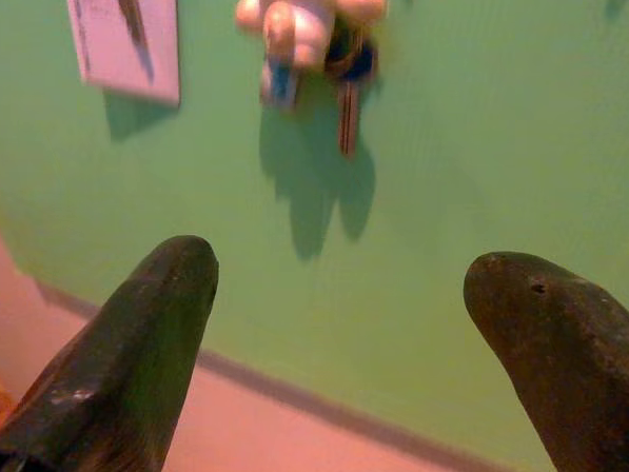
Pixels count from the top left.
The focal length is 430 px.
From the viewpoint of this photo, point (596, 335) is 6 cm away.
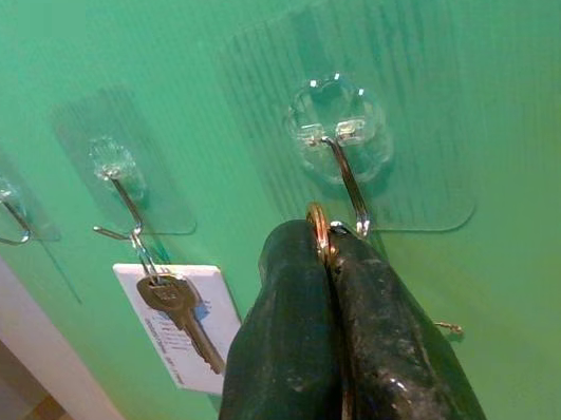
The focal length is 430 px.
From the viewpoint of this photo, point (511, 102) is 8 cm away.
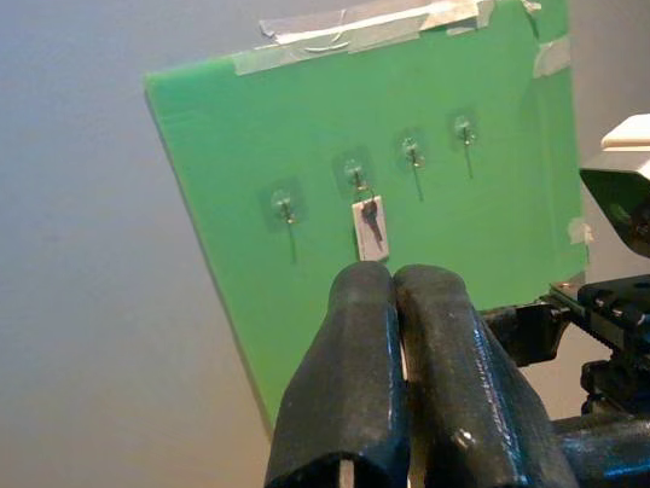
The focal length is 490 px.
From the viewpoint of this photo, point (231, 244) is 54 cm away.
